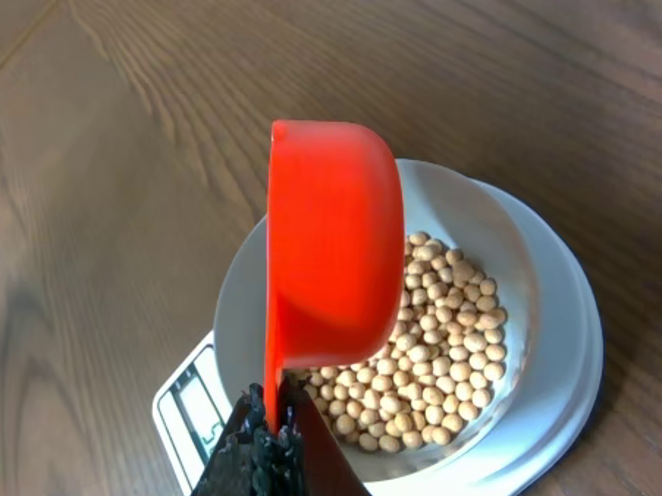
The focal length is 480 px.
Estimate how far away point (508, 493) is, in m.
0.17
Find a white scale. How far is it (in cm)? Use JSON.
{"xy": [460, 492], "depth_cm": 18.1}
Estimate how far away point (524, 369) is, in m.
0.14
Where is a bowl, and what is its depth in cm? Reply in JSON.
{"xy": [449, 210], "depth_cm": 18.1}
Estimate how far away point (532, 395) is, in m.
0.17
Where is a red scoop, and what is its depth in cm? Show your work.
Position in the image: (335, 195)
Endpoints: (267, 276), (401, 279)
Apparent span = √((401 - 267)² + (279 - 276)²) = 134 px
Physical span ≈ 2.6 cm
Depth = focal length × physical span / apparent span = 480 × 2.6 / 134 = 9.3 cm
